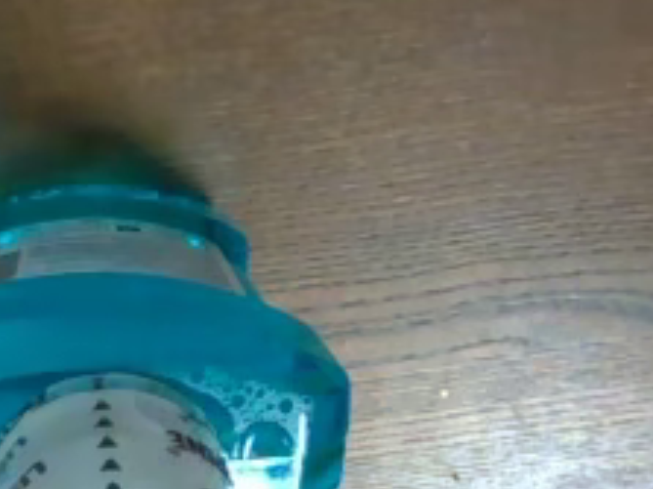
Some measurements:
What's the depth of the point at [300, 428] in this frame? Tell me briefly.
Depth: 5.6 inches.
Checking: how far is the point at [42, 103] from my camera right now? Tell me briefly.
Maybe 9.8 inches.
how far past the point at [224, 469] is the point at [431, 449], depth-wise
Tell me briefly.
7.4 inches more distance.
